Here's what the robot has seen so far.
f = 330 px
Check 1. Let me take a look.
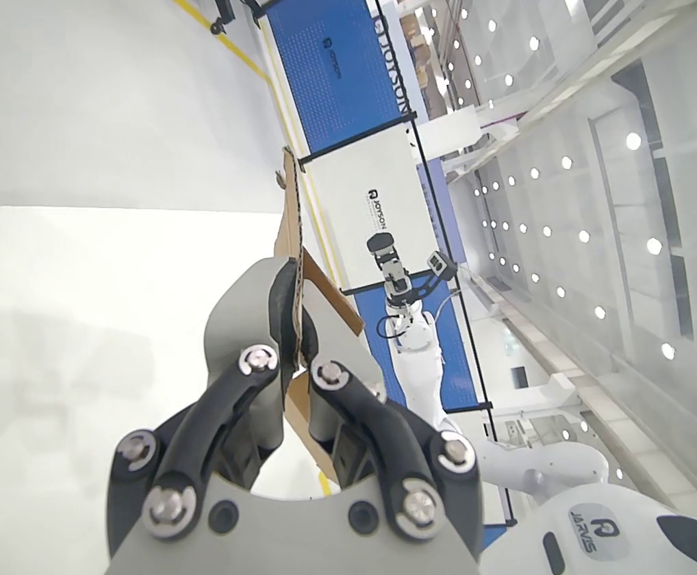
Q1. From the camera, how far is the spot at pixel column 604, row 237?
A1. 15.5 ft

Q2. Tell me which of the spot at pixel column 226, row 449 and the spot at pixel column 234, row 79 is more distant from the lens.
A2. the spot at pixel column 234, row 79

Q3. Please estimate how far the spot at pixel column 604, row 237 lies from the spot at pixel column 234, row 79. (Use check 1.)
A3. 16.3 ft

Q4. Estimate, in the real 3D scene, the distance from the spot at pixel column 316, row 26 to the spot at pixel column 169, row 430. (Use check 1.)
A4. 12.9 ft

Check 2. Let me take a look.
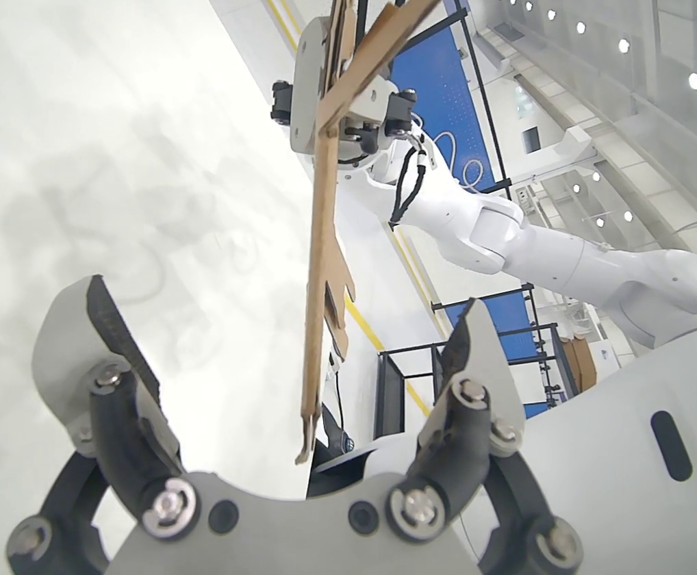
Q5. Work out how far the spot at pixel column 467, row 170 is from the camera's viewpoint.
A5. 10.3 ft

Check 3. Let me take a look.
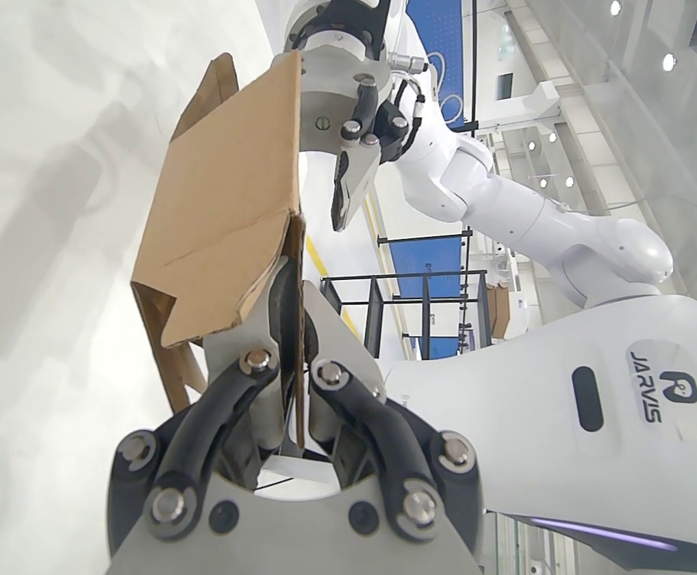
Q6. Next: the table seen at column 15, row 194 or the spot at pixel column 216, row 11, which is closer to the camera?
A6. the table seen at column 15, row 194

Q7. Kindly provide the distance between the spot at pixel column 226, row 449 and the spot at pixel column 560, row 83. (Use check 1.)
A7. 17.7 ft

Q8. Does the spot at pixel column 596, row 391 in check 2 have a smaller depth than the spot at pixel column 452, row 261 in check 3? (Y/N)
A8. Y

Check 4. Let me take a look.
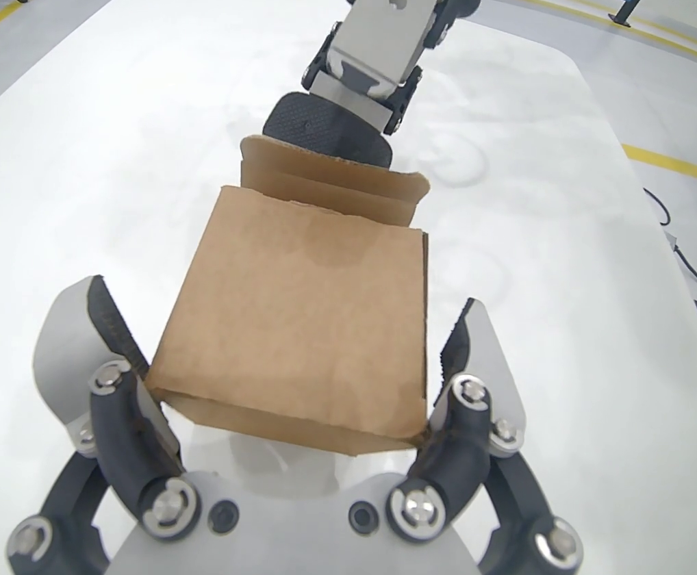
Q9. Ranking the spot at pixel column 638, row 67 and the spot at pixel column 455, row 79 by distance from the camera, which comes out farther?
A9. the spot at pixel column 638, row 67

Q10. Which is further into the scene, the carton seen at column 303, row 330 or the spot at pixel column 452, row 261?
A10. the spot at pixel column 452, row 261

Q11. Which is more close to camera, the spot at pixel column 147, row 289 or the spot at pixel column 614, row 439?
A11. the spot at pixel column 147, row 289

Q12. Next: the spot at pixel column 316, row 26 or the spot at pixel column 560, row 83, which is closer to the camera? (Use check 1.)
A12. the spot at pixel column 316, row 26

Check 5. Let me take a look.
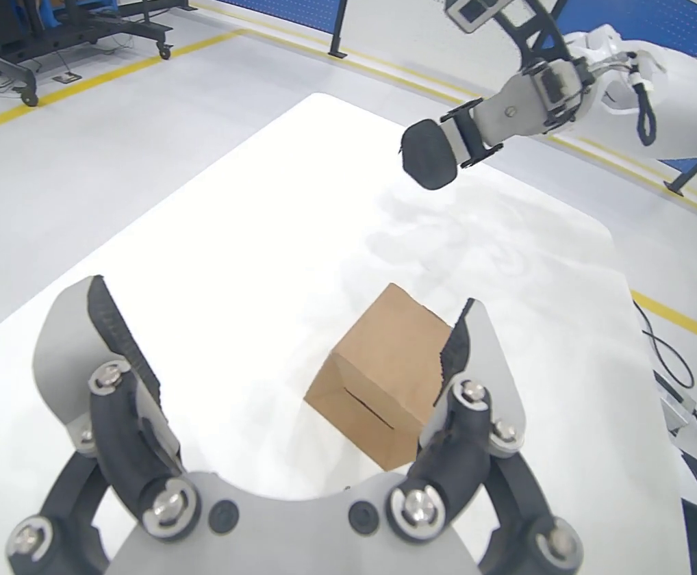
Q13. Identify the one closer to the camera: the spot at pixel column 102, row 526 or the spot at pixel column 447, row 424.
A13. the spot at pixel column 447, row 424

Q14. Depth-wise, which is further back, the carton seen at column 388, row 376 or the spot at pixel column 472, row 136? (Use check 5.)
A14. the spot at pixel column 472, row 136

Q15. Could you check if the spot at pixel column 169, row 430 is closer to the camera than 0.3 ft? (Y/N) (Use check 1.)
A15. Y

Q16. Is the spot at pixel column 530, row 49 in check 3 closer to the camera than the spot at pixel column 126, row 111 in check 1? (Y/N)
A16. N

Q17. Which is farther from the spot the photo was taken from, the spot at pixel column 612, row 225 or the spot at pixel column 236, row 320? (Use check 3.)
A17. the spot at pixel column 612, row 225

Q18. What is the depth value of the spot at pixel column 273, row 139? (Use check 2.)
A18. 1.9 ft

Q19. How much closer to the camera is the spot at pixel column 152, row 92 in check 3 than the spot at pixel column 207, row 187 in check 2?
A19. 0.3 ft

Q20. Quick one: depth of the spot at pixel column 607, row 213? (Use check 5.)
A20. 7.1 ft

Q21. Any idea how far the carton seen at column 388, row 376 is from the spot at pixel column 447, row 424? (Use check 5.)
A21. 0.4 ft

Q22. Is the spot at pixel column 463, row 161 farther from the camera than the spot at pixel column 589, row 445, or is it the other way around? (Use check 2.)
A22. the spot at pixel column 463, row 161

